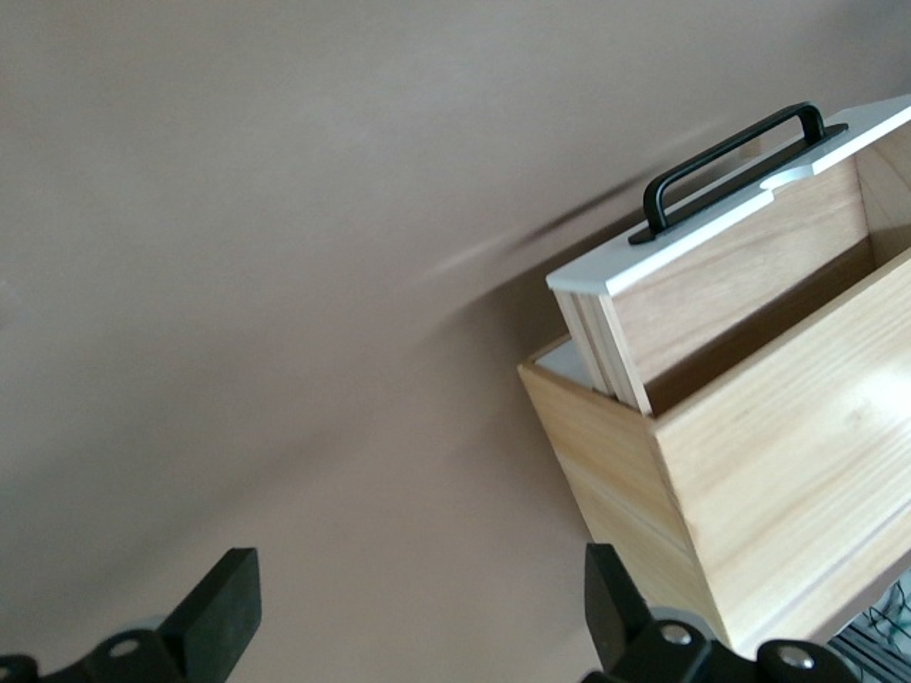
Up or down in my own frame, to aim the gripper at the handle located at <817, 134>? up
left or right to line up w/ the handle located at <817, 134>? right
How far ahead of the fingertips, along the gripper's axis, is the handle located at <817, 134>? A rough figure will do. about 0.26 metres
